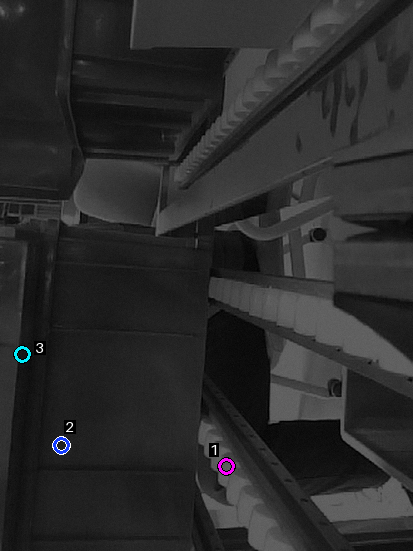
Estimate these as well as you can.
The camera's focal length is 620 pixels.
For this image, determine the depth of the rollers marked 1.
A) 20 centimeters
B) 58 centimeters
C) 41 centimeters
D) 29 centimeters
B
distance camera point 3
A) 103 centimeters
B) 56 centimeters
B
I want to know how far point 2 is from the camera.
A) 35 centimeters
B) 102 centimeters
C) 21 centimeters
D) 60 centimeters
D
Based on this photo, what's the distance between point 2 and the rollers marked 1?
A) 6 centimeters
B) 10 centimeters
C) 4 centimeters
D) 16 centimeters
D
